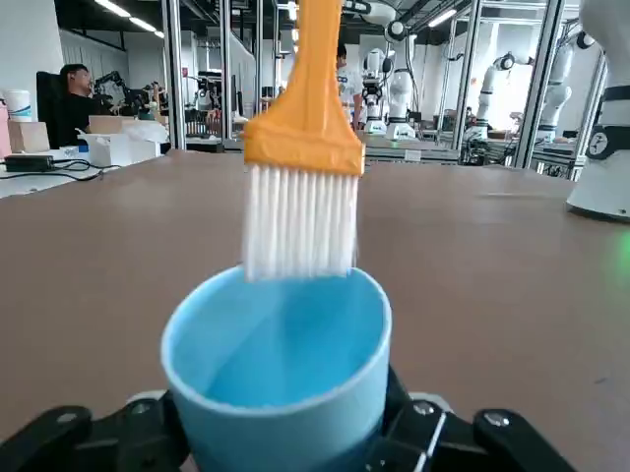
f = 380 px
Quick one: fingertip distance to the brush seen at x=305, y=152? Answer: 8.8 centimetres
